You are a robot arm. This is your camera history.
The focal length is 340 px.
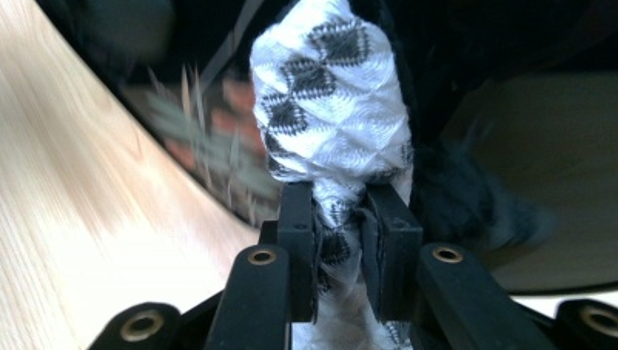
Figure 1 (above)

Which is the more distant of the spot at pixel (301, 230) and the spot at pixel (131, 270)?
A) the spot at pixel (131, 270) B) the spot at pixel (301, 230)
A
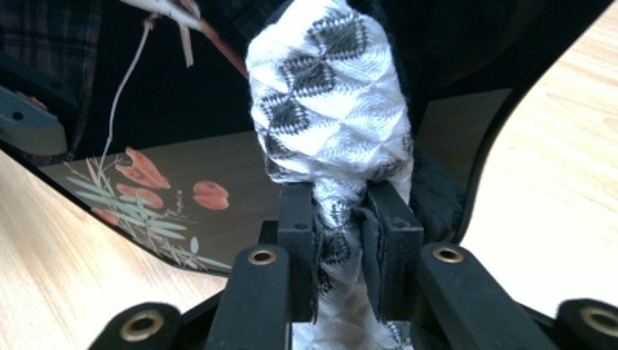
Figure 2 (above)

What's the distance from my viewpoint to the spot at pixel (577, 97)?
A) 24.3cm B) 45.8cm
A
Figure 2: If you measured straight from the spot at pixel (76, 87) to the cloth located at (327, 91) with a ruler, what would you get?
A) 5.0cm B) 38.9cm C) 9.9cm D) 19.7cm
C
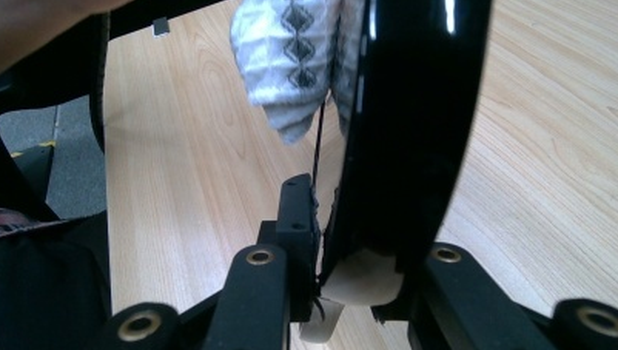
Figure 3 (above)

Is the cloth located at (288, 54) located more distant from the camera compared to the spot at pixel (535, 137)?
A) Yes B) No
B
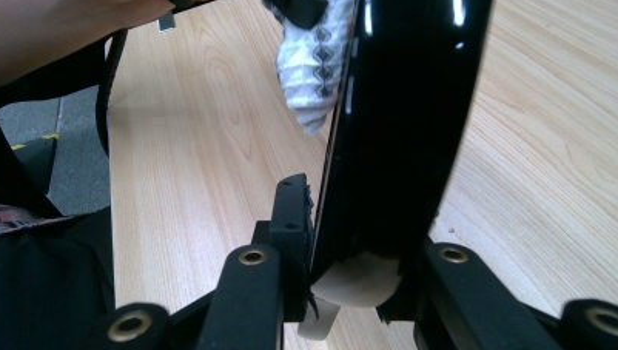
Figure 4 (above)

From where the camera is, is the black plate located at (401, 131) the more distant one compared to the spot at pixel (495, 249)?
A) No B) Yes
A
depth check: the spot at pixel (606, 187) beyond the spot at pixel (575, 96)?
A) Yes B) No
B
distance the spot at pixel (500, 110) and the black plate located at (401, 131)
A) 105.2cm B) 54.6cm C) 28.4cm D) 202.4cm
C
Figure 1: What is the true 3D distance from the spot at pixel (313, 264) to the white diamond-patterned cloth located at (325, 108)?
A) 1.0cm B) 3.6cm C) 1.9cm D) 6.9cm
B
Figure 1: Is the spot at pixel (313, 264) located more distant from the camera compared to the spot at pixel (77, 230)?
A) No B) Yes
A
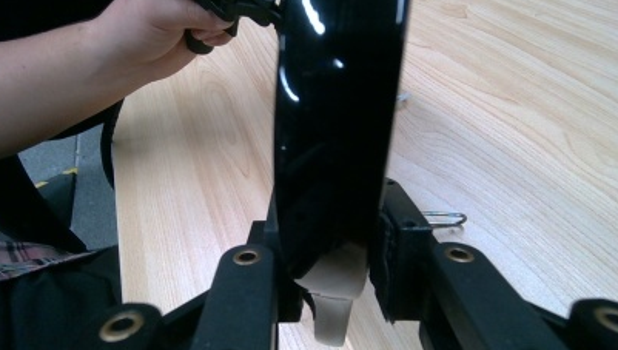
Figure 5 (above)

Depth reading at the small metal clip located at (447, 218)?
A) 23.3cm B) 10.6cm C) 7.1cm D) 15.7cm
A
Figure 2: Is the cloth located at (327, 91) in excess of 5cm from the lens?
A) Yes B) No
A
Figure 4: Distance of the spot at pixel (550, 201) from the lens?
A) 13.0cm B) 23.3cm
B
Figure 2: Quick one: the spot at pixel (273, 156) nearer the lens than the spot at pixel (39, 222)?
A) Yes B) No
A
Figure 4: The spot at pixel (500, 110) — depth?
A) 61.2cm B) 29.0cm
B
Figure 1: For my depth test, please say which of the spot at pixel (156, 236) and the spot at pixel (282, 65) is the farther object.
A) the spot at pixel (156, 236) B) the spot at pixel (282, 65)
A
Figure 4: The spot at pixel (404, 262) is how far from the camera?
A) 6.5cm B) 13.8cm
A
